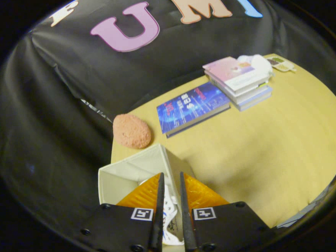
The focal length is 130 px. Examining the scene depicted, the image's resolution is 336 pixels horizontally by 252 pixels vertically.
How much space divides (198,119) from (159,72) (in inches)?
15.81

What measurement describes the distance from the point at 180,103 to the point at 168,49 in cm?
35.0

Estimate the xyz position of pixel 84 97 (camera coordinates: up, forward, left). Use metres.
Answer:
(0.189, 0.605, 0.492)

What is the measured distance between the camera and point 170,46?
0.510 m

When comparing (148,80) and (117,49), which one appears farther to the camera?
(148,80)

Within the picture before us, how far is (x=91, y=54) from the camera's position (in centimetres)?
45.3

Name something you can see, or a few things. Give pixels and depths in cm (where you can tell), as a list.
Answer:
- white shoe (170, 212)
- white storage box (119, 176): 30.7 cm
- blue book (191, 106): 44.8 cm
- yellow table (271, 149): 25.6 cm
- small packet (281, 64)

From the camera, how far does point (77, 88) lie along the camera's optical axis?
55.0 centimetres

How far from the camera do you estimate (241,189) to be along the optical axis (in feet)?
0.777

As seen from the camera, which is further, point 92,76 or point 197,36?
point 92,76

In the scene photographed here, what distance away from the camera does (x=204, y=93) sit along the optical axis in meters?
0.459

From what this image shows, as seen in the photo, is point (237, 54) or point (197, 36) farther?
point (237, 54)

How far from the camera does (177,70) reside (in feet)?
2.080

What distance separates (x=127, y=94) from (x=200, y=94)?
43.0 centimetres

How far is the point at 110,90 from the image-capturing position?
2.085 ft

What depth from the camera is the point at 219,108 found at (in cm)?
40.0

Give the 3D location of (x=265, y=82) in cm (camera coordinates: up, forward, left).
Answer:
(18.0, 31.7, -33.7)

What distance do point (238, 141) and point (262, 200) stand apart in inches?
8.39
